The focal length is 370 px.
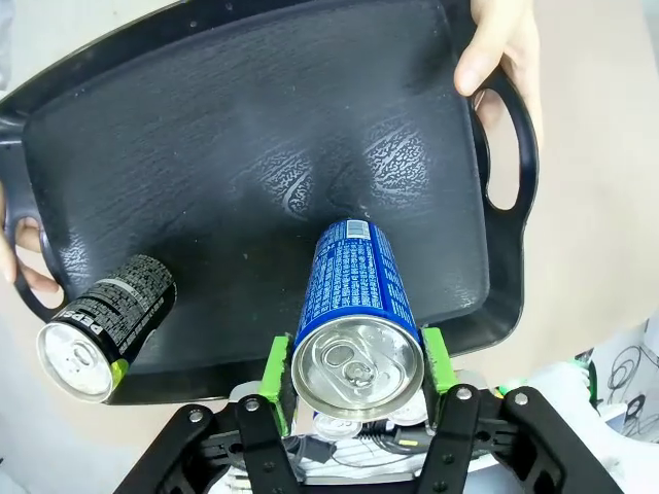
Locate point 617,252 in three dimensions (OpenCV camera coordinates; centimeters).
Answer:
(42.8, -1.8, 45.3)

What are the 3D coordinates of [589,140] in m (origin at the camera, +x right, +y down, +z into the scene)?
(0.337, -0.165, 0.395)

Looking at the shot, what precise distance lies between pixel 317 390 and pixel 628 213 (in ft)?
1.780

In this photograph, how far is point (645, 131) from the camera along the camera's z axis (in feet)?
1.265

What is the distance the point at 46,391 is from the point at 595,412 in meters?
1.064

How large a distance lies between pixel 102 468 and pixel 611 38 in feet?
7.907

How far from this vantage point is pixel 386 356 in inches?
5.73

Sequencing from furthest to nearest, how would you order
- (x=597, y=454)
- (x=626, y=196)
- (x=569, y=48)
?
(x=597, y=454) > (x=626, y=196) > (x=569, y=48)

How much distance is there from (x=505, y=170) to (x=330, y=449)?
0.672 metres

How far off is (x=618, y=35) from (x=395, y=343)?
54.9cm

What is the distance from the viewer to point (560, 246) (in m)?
0.449

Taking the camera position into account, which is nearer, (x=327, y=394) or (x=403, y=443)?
(x=327, y=394)

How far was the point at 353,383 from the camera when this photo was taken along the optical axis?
147 mm

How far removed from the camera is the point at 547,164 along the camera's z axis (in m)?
0.407

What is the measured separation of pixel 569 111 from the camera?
38.2cm

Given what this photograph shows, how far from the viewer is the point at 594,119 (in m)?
0.384

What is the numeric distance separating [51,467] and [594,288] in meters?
2.540

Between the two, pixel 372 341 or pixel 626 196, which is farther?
pixel 626 196

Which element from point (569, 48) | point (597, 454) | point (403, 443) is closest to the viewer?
point (569, 48)

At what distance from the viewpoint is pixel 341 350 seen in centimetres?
14.6

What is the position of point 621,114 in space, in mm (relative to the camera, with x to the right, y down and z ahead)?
(398, -209, 379)

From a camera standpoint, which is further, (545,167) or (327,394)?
(545,167)

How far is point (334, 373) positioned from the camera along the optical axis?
14.7cm
